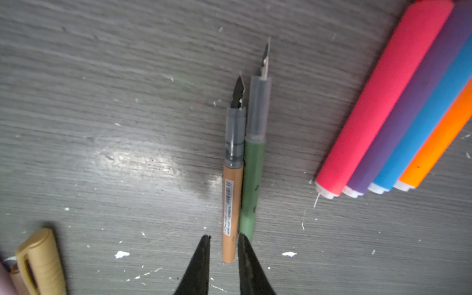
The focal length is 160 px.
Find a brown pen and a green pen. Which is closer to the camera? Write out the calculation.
Brown pen: pixel (36, 253), depth ≈ 10.5 cm
Green pen: pixel (261, 82), depth ≈ 7.9 cm
Depths: 7.9 < 10.5
Closer: green pen
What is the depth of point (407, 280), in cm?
17.6
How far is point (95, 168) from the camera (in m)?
0.099
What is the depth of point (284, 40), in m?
0.081
